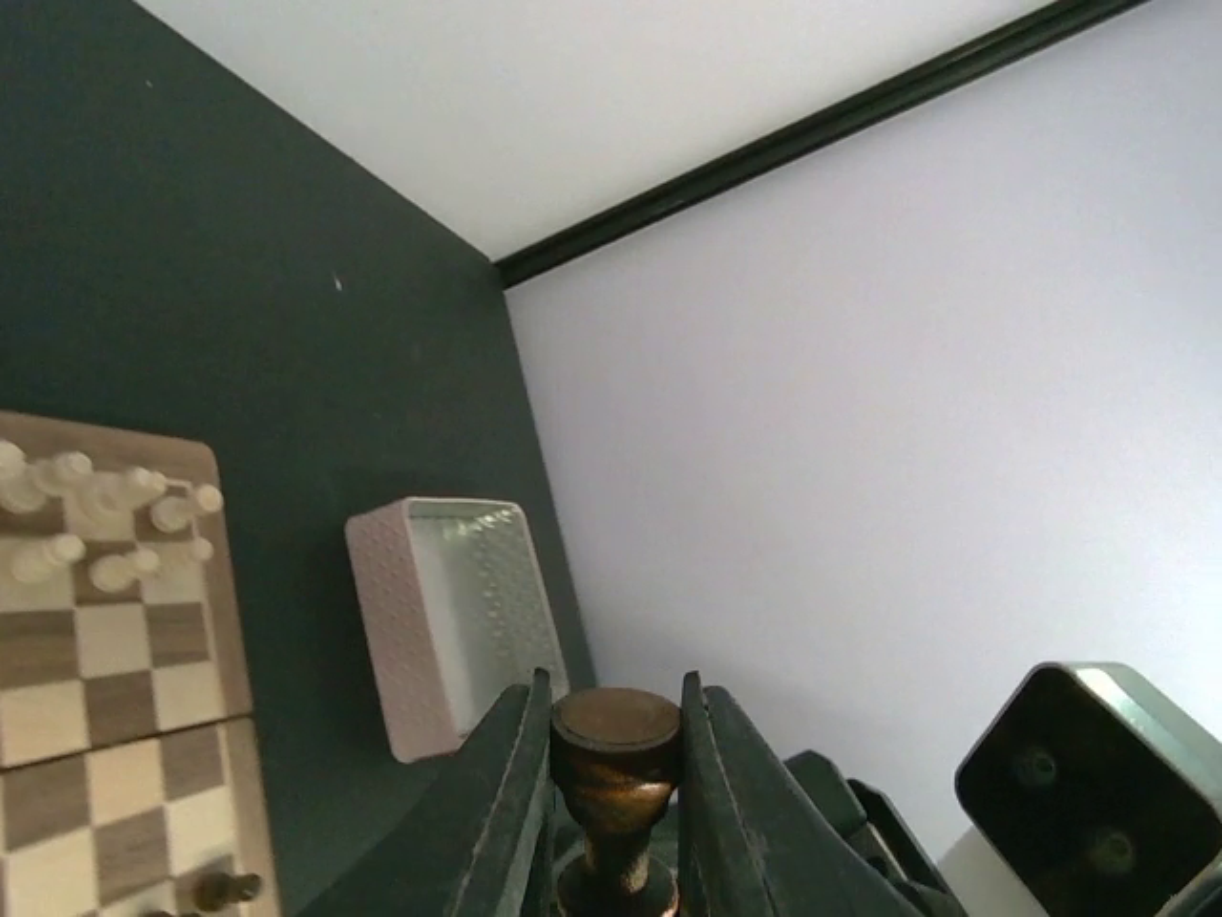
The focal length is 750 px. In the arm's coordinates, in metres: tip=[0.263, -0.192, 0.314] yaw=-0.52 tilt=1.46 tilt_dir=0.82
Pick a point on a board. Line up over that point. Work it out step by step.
Board: pixel (111, 831)
Going straight down, the gripper lands at: (618, 721)
Error right in the picture ~ 0.103 m (measured in the arm's xy plane; from this camera angle, the point appears left of the landing spot)
Error up in the picture ~ 0.077 m (measured in the arm's xy plane; from this camera angle, the point appears below the landing spot)
Picture right, in the arm's axes = (cos(yaw), sin(yaw)) = (cos(-0.52), sin(-0.52)) = (0.868, -0.497)
Picture up, in the arm's axes = (-sin(yaw), cos(yaw)) = (0.497, 0.868)
Move = error right * picture right + error up * picture up = 0.103 * (0.868, -0.497) + 0.077 * (0.497, 0.868) = (0.128, 0.016) m
Target = tip + move = (0.263, -0.192) + (0.128, 0.016) = (0.391, -0.176) m
Length of the move = sqrt(0.128**2 + 0.016**2) = 0.129 m
Lined up already (within 0.02 m)? 0.129 >= 0.02, so no
